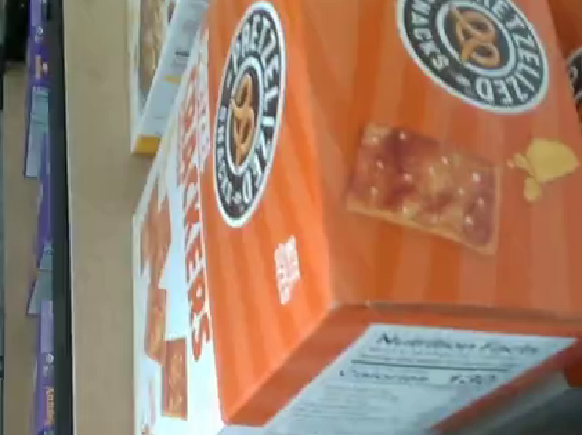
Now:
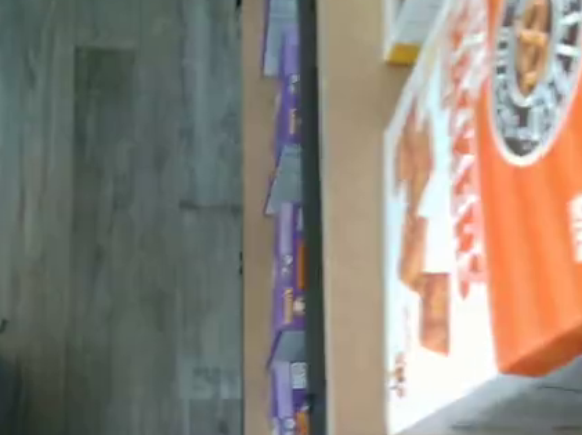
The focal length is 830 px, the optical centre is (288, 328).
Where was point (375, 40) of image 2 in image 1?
[124, 133]
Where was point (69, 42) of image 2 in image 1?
out of view
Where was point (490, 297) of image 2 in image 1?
[215, 352]
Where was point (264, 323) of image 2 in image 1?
[26, 428]
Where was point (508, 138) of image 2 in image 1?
[227, 204]
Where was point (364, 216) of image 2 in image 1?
[113, 296]
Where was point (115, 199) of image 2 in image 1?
out of view
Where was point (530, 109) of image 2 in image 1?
[243, 176]
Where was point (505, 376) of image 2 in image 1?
[231, 427]
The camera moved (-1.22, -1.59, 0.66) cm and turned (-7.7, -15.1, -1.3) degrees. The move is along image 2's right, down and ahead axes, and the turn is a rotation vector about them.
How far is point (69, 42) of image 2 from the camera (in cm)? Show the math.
In image 1: out of view, so can't triangulate
Estimated depth ≈ 119.7 cm
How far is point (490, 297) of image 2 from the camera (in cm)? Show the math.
In image 1: (215, 352)
Lens distortion: small
Without the rotation = (215, 352) rotated by (7.7, 15.1, 1.3) degrees = (437, 240)
Shift in y = 240 − 297 = -57 px
Pixels from centre = 240 − 328 = -88 px
Depth = (focal length × move down − pixels from centre × move ahead) / shift = (830 × (-1.59) − (-88) × 0.66) / (-57) = (-1319.7 − (-58.08)) / (-57) = -1261.62 / (-57) = 22.1 cm
